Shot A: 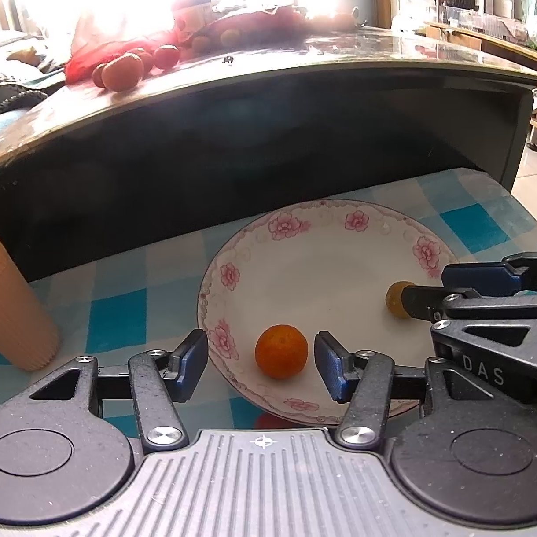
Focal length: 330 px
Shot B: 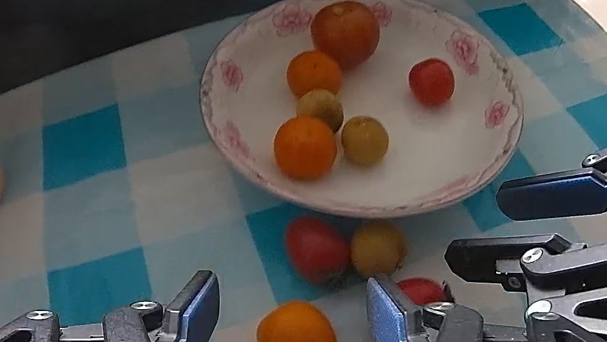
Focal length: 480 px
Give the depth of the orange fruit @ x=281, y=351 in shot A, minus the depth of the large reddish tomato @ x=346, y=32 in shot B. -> -94 mm
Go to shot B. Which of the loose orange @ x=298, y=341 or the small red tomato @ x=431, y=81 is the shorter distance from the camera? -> the loose orange
